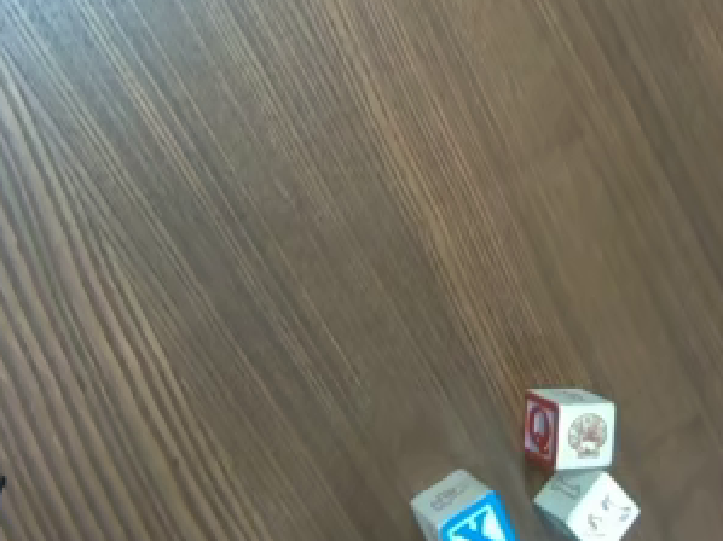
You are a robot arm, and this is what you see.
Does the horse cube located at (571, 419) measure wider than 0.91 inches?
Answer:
Yes.
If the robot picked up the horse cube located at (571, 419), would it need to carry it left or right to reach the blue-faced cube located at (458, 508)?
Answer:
Left.
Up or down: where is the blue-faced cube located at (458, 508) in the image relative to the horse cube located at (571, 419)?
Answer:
Down.
